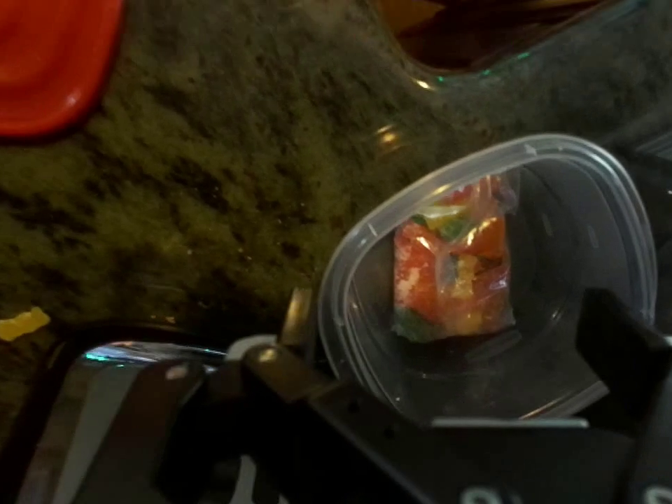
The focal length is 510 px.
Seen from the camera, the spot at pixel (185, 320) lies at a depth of 32.6 cm.
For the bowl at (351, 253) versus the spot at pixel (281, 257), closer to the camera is the bowl at (351, 253).
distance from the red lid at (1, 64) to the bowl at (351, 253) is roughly 19.2 cm
